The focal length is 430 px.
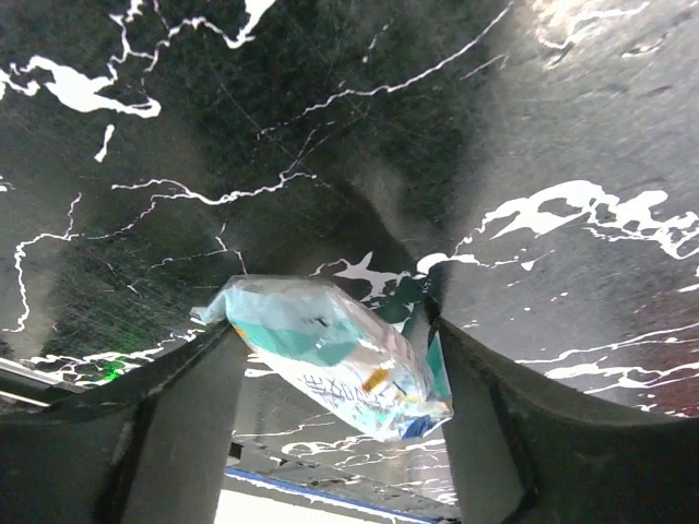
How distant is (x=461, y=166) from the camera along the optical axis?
0.314 ft

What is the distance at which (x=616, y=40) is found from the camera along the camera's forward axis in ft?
0.243

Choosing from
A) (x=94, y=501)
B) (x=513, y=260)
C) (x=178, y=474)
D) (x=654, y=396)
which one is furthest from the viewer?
(x=654, y=396)

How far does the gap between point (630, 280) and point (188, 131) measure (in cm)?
13.0

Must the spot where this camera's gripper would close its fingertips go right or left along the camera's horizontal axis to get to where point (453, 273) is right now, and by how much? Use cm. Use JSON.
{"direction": "right", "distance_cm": 3.5}

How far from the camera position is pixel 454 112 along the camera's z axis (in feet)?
0.280

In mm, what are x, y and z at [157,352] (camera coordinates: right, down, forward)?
(-73, 35, 169)

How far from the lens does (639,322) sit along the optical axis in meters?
0.149

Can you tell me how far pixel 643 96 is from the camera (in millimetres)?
82

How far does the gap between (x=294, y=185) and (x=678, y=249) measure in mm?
107

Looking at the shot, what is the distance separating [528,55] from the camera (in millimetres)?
76

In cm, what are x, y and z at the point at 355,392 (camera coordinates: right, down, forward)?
(0.4, 3.6, 11.9)

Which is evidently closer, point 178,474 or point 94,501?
point 94,501

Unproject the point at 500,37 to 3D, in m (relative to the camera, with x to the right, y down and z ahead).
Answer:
(0.028, -0.039, 0.074)

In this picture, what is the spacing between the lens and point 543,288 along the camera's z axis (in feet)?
0.436

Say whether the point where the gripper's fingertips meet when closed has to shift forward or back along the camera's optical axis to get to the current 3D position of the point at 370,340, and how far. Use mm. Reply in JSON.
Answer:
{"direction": "back", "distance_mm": 36}

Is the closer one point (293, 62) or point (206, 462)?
point (293, 62)

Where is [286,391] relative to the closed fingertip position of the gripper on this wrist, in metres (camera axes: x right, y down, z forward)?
(-0.024, 0.040, 0.049)

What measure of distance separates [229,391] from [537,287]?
0.098 metres

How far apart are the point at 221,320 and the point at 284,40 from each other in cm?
8.2

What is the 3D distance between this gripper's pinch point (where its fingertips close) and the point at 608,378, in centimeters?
12.9

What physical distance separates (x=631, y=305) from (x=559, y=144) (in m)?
0.080

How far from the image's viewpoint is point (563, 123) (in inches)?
3.43

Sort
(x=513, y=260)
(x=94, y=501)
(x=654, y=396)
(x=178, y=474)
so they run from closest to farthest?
(x=94, y=501) → (x=178, y=474) → (x=513, y=260) → (x=654, y=396)

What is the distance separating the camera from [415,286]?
0.132m

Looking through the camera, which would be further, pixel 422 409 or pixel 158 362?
pixel 422 409
